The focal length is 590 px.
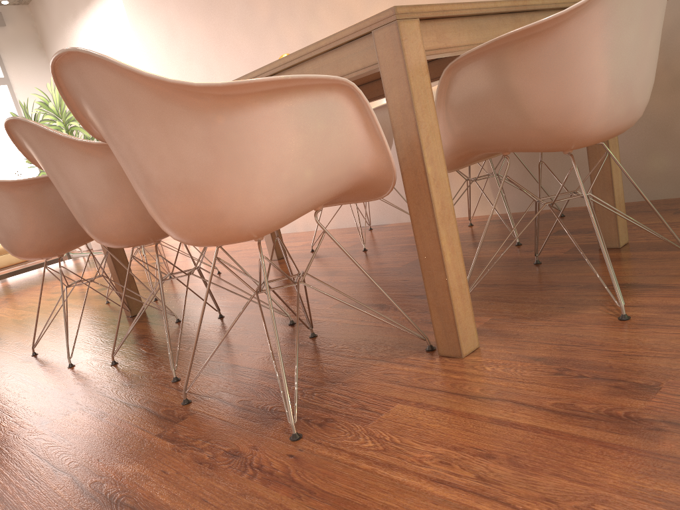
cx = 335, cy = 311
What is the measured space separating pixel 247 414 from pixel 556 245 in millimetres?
1452

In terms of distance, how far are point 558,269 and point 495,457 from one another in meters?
1.14

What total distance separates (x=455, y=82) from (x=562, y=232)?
1180 millimetres

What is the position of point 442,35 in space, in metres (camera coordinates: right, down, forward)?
(0.25, -0.64, 1.36)

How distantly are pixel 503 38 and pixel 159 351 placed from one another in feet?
5.09

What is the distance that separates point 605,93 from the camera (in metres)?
1.38

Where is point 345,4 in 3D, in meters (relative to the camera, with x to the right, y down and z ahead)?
(0.06, -1.81, 3.44)

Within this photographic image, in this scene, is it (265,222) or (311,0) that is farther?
(311,0)

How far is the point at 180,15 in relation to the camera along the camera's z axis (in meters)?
4.62

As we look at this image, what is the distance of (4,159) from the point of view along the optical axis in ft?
26.5

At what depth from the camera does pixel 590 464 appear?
0.93m

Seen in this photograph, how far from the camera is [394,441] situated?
114cm

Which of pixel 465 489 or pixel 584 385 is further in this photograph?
pixel 584 385

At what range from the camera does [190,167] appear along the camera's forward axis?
1172 millimetres

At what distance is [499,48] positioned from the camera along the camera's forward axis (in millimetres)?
1376

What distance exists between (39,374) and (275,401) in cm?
130

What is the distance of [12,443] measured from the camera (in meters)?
1.64

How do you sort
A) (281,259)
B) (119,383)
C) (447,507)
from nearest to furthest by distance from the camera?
(447,507) → (119,383) → (281,259)

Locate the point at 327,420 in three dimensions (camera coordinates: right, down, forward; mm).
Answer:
(-18, 241, 1301)

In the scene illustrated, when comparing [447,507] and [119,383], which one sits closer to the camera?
[447,507]

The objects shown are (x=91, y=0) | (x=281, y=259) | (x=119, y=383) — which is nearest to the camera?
(x=119, y=383)

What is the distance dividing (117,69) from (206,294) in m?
0.60

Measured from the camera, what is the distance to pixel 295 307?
2324 mm
